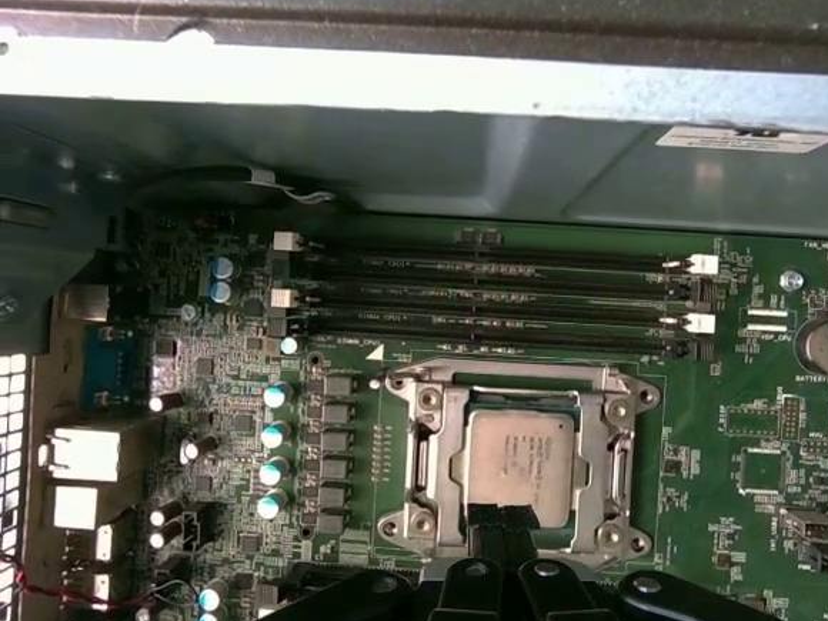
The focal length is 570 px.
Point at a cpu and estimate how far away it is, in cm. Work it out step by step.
Pixel: (520, 464)
Edges: (461, 462), (571, 471)
Apparent size = √((571 - 461)² + (471 - 462)²) = 110 px
Physical size ≈ 4.0 cm
Depth = focal length × physical size / apparent size = 570 × 4.0 / 110 = 20.7 cm
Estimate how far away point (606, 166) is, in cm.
12.9
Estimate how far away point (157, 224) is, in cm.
21.8
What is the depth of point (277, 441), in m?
0.208
